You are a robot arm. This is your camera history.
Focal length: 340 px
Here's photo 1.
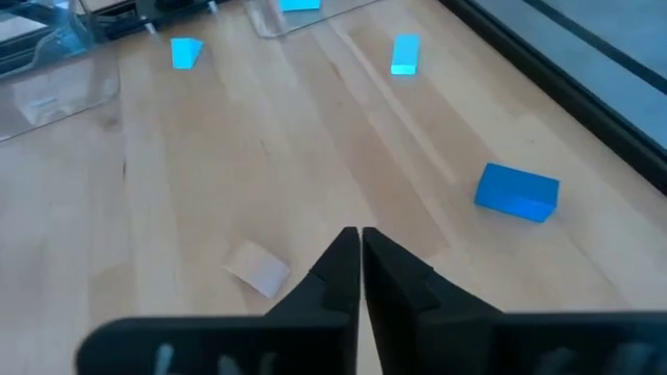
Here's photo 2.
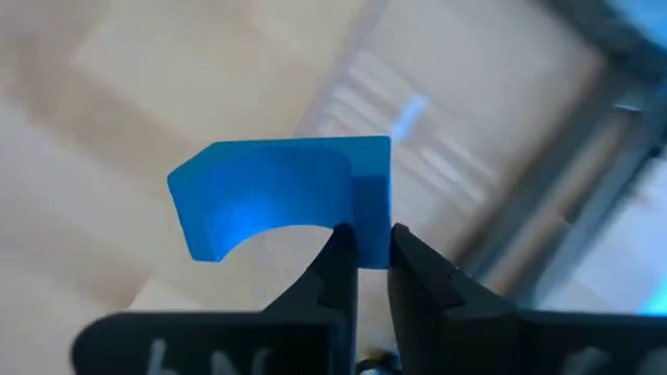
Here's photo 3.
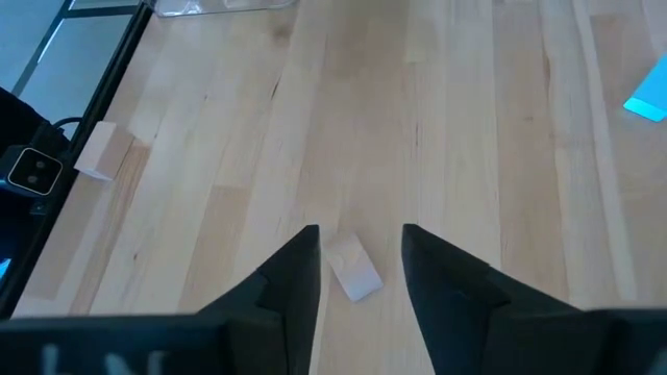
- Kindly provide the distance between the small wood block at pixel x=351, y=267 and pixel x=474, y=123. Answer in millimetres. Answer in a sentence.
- Measured point to point, the small wood block at pixel x=351, y=267 and pixel x=474, y=123 are 188 millimeters apart.
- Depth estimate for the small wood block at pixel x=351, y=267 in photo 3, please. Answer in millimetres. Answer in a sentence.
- The small wood block at pixel x=351, y=267 in photo 3 appears at a camera distance of 277 millimeters.
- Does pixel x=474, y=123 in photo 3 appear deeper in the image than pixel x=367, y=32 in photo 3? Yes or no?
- no
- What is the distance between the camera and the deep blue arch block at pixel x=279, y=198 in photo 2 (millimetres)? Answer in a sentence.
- From where the picture was taken, the deep blue arch block at pixel x=279, y=198 in photo 2 is about 111 millimeters away.
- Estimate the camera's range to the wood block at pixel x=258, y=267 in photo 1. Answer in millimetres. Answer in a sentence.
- The estimated depth of the wood block at pixel x=258, y=267 in photo 1 from the camera is 296 millimeters.
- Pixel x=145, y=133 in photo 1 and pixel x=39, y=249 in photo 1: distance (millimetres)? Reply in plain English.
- Straight-line distance, pixel x=145, y=133 in photo 1 to pixel x=39, y=249 in photo 1: 173 millimeters.
